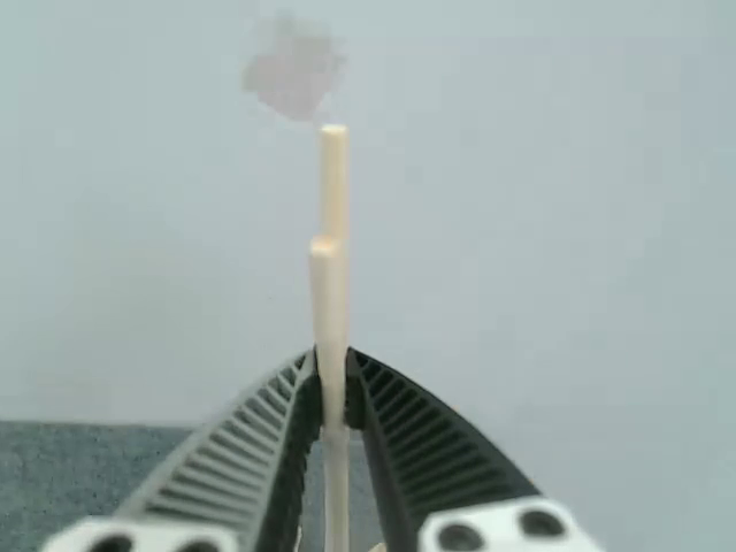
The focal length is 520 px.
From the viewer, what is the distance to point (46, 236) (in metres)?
0.370

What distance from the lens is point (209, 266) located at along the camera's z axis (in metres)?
0.413

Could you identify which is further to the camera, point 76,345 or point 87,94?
point 76,345

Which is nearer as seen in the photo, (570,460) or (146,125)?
(146,125)

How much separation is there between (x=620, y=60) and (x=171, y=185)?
0.327 m

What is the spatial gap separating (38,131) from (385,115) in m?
0.220

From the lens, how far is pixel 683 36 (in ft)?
1.200

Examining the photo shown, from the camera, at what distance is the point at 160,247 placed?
392 millimetres

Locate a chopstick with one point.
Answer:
(331, 289)

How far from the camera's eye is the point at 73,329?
43.0 centimetres

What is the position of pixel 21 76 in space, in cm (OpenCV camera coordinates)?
(-18.4, -10.6, 28.8)

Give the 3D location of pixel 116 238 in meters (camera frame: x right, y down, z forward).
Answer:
(-0.173, -0.022, 0.380)

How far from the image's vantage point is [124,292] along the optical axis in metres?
0.418

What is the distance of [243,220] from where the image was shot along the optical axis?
391 mm

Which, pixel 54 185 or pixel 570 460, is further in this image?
pixel 570 460

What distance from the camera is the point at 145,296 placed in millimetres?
424

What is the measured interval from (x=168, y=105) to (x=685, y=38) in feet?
1.163

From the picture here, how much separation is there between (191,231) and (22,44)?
0.154 meters
